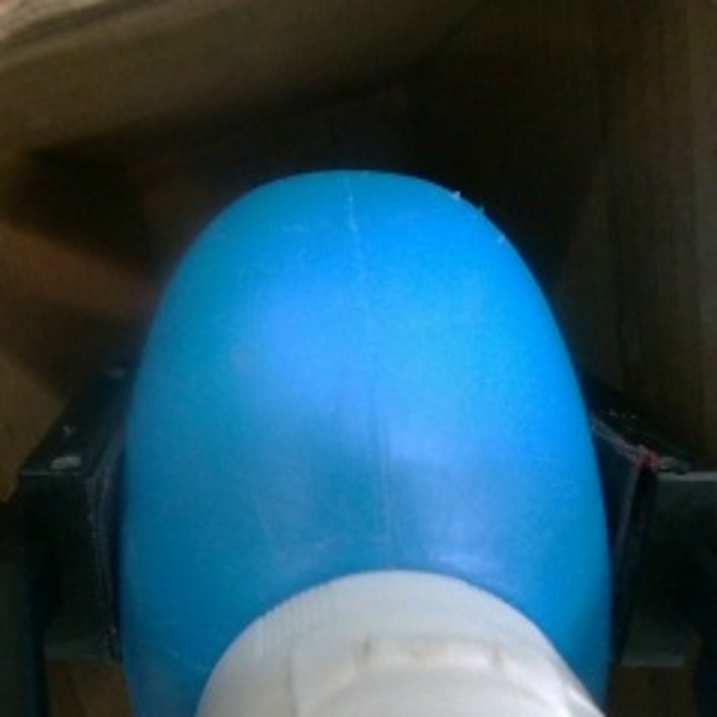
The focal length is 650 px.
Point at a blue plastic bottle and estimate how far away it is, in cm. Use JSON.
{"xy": [359, 440], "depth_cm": 6.8}
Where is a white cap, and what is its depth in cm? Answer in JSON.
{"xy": [395, 643], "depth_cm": 5.3}
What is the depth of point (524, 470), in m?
0.07
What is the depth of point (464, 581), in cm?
6.5
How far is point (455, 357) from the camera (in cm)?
7.2
